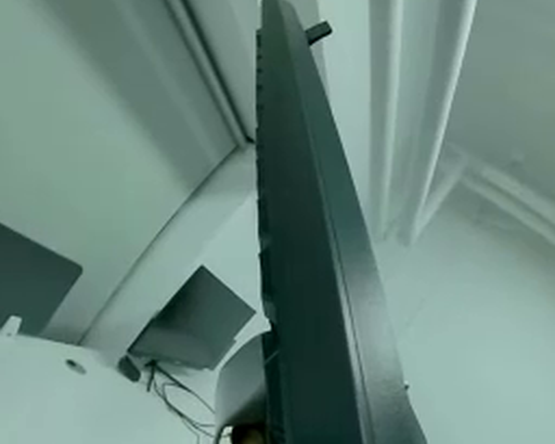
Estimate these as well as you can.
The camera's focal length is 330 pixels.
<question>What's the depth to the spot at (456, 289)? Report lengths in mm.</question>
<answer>Around 2165 millimetres.</answer>
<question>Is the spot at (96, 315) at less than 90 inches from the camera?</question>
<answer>yes</answer>
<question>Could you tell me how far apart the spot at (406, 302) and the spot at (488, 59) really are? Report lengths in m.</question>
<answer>About 1.692 metres.</answer>
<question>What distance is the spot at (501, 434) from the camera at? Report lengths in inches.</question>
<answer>62.4 inches.</answer>
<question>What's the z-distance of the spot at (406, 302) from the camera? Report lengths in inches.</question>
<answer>85.9 inches, roughly.</answer>
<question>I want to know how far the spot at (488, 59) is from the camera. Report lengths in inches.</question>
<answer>Close to 72.1 inches.</answer>
